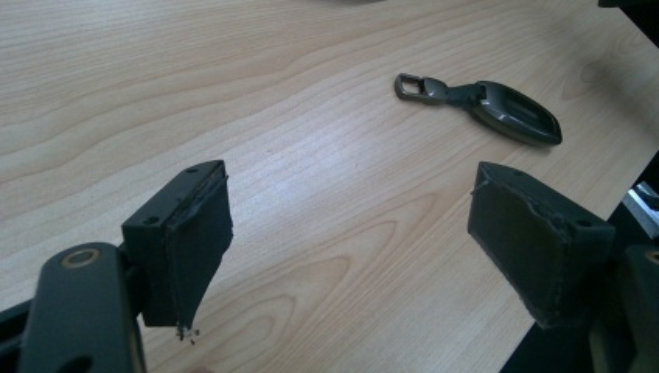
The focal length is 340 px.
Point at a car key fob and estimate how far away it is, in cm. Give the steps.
Pixel: (495, 104)
Edges: (476, 118), (489, 82)
Apparent size = sqrt((489 - 476)^2 + (118 - 82)^2) = 38 px
True size ≈ 3.1 cm
Depth = focal length * true size / apparent size = 340 * 3.1 / 38 = 27.7 cm
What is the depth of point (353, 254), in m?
0.185
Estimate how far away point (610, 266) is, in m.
0.070
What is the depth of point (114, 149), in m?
0.163
